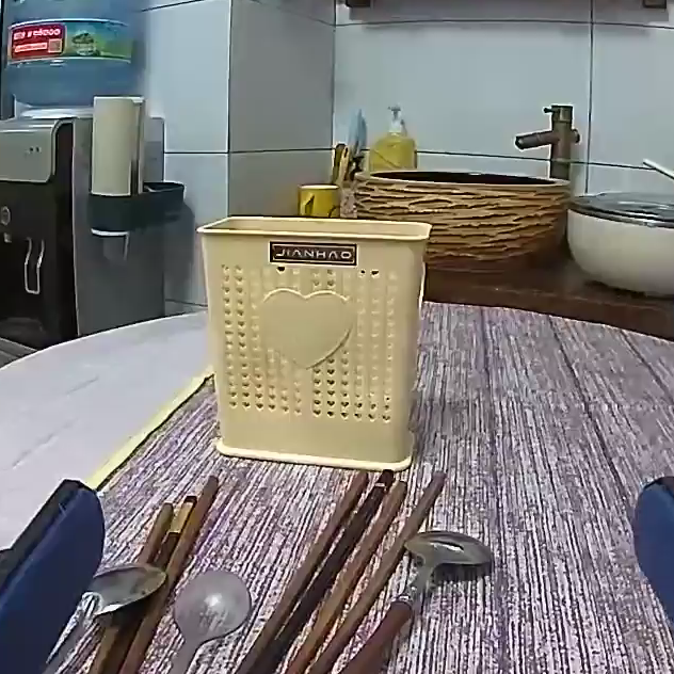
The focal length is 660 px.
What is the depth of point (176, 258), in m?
1.276
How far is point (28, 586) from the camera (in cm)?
7.9
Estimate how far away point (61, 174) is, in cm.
100.4
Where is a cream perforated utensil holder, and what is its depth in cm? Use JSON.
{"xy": [309, 303], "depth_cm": 40.0}
